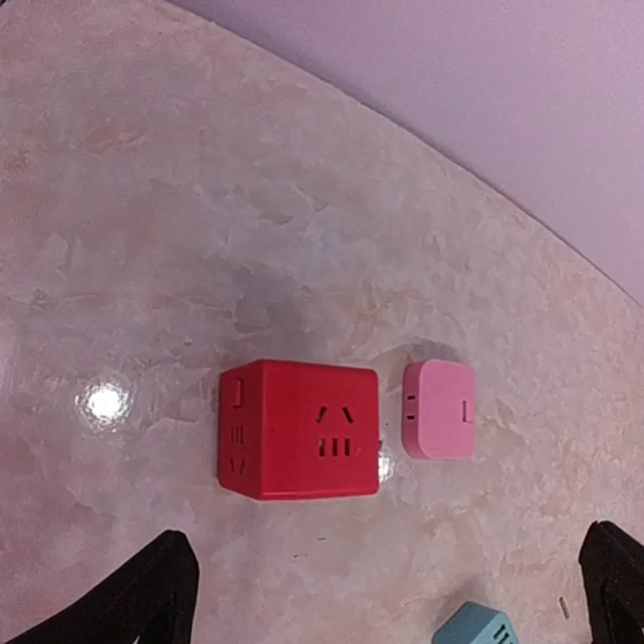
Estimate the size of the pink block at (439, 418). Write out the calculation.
True size ≈ 6.4 cm
Endpoints: (439, 360), (439, 459)
Apparent size = 459 - 360 = 99 px
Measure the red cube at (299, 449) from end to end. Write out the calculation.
True size ≈ 5.7 cm
Endpoints: (299, 362), (299, 498)
Apparent size = 498 - 362 = 136 px
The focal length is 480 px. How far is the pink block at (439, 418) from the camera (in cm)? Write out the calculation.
Depth = focal length * true size / apparent size = 480 * 6.4 / 99 = 31.0 cm
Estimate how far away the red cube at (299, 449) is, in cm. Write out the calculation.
Depth = focal length * true size / apparent size = 480 * 5.7 / 136 = 20.1 cm
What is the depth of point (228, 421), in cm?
21.3
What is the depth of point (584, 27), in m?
0.246
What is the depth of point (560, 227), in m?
0.460
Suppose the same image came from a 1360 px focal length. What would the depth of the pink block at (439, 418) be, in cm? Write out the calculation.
Depth = focal length * true size / apparent size = 1360 * 6.4 / 99 = 87.9 cm
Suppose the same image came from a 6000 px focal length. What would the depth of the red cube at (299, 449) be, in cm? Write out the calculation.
Depth = focal length * true size / apparent size = 6000 * 5.7 / 136 = 251.5 cm
